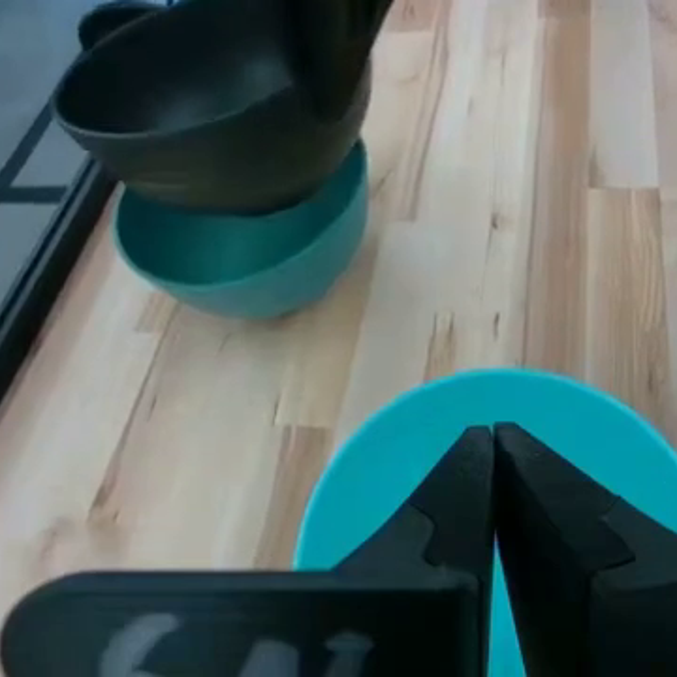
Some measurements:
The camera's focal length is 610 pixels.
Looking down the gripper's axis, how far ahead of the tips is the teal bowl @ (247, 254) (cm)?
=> Around 28.7 cm
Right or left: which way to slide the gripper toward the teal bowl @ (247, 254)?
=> Left
